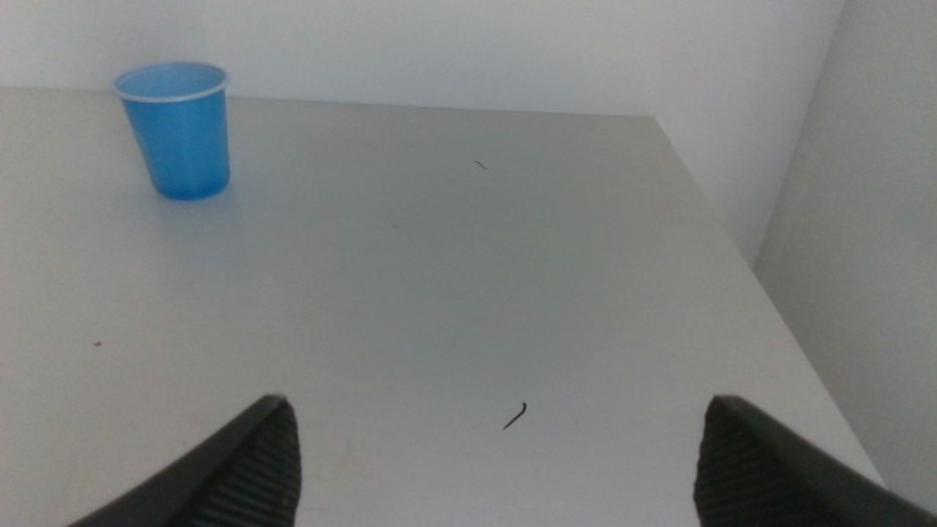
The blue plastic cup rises 0.08 metres from the tabletop.
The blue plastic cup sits 0.42 metres from the camera.
